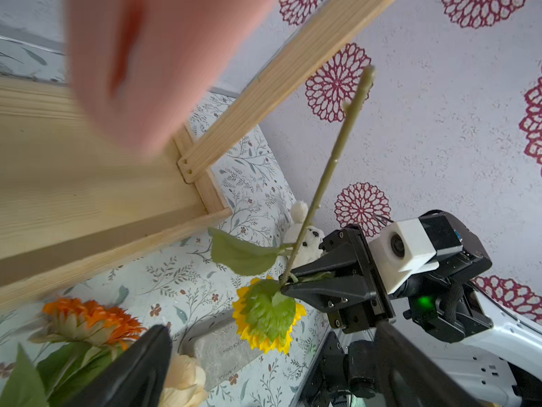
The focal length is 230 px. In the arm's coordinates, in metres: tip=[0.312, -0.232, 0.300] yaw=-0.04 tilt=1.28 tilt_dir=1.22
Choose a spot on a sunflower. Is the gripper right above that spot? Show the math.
Sunflower: pixel (268, 316)
Where the gripper would land: (84, 378)
Offset right in the picture ≈ 0.104 m
Offset up in the picture ≈ 0.048 m
Picture right, in the arm's axes = (cos(yaw), sin(yaw)) = (cos(-0.04), sin(-0.04)) = (0.999, -0.040)
Picture up, in the arm's axes = (-sin(yaw), cos(yaw)) = (0.040, 0.999)
Move = offset right * picture right + offset up * picture up = 0.104 * (0.999, -0.040) + 0.048 * (0.040, 0.999) = (0.106, 0.044) m
Goal = tip + move = (0.312, -0.232) + (0.106, 0.044) = (0.418, -0.188) m
Length of the move = sqrt(0.106^2 + 0.044^2) = 0.115 m
Lined up (within 0.02 m)? 0.115 >= 0.02, so no
